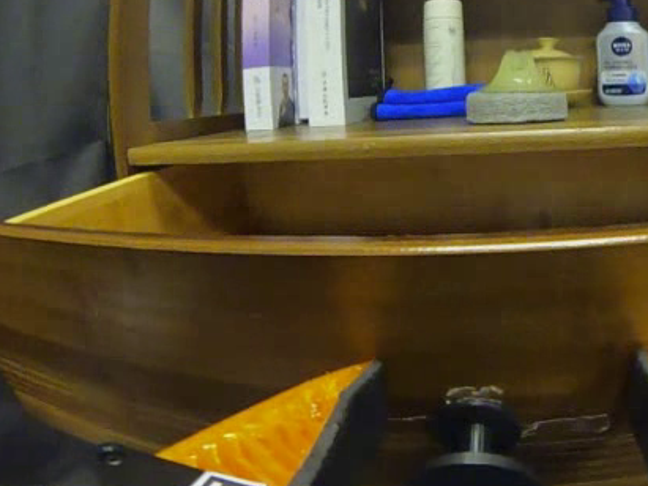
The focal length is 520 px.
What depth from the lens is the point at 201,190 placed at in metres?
0.407

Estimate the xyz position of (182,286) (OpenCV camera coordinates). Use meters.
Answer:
(-0.049, 0.017, 0.170)

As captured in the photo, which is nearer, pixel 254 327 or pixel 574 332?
pixel 574 332

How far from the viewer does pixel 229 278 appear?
6.36 inches

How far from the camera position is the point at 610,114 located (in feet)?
1.121

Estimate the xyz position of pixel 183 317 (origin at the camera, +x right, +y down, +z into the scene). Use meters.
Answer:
(-0.050, 0.030, 0.175)

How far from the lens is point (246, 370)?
0.174 meters

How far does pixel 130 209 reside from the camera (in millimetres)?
329

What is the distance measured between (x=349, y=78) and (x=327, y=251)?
347mm

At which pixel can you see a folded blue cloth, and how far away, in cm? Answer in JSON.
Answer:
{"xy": [428, 98], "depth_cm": 45.0}

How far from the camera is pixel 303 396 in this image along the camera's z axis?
0.456 feet

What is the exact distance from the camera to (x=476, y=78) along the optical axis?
1.856ft

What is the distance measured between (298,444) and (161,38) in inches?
38.90

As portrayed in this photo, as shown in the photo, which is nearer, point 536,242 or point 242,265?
point 536,242

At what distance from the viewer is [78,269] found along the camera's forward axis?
189 millimetres

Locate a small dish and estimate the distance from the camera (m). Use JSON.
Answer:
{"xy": [516, 104], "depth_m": 0.311}

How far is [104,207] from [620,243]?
11.15 inches

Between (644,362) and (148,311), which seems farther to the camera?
(148,311)

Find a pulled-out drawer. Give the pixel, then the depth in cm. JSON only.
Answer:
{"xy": [503, 308], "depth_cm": 13.6}

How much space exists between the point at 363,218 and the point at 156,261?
10.55 inches
